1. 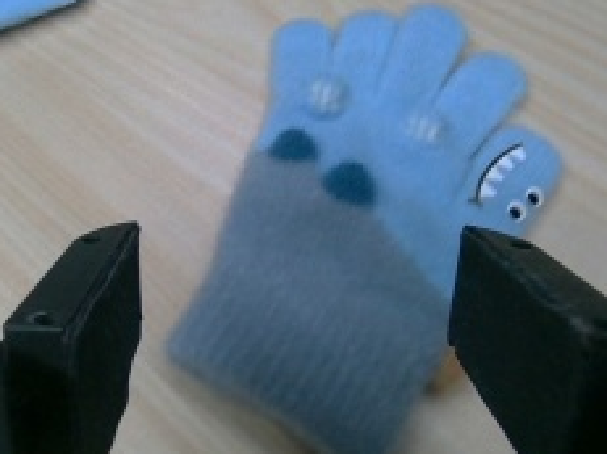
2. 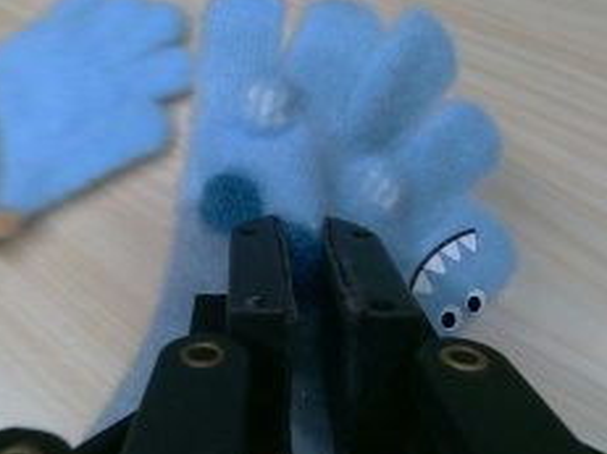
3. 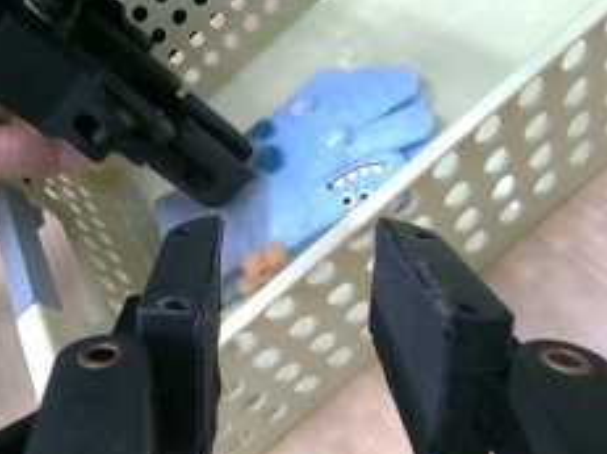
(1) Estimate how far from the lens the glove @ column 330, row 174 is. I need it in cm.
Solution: 24.0 cm.
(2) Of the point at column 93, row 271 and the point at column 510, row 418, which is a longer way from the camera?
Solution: The point at column 93, row 271.
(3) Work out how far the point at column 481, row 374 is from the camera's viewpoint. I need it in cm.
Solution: 7.6 cm.
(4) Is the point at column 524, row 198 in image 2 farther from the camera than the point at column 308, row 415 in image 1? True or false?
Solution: True.
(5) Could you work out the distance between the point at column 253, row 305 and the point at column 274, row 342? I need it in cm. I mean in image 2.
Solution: 0.5 cm.
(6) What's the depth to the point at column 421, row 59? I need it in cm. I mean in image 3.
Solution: 28.0 cm.
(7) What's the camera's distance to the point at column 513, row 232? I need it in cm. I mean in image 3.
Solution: 20.9 cm.
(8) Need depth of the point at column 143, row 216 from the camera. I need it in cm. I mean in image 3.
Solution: 31.3 cm.
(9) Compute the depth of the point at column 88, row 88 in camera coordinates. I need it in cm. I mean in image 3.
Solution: 18.3 cm.
